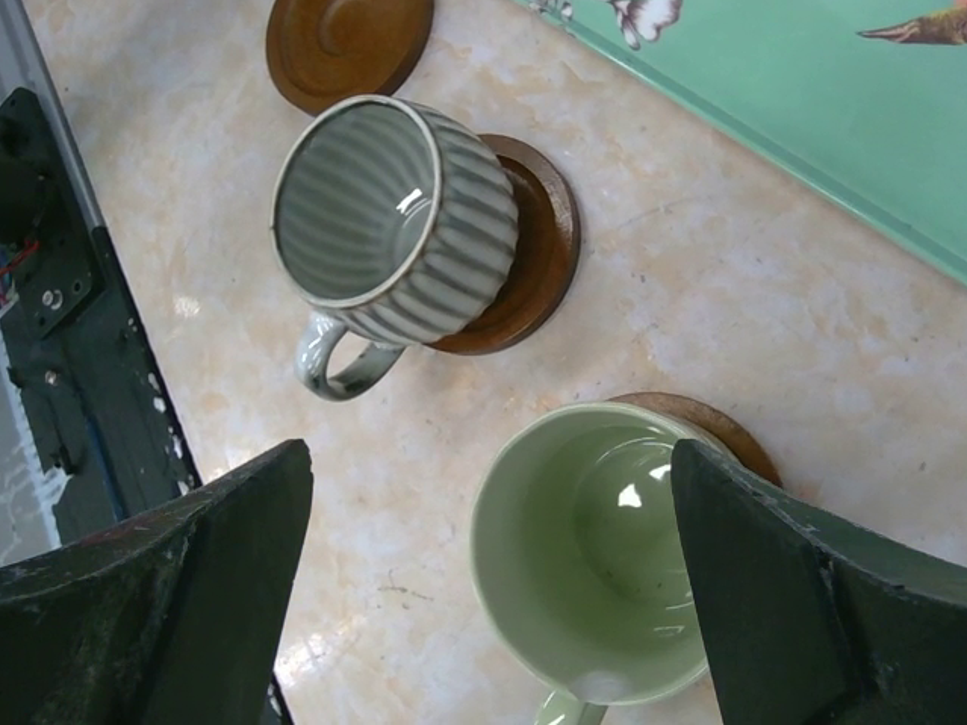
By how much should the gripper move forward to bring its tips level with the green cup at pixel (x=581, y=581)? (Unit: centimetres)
About 2.2cm

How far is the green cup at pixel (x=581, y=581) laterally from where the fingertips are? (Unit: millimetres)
Right 33mm

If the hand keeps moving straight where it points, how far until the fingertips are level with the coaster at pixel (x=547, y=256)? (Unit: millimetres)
About 154mm

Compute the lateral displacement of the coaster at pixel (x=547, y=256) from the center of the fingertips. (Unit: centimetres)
Right 2.2cm

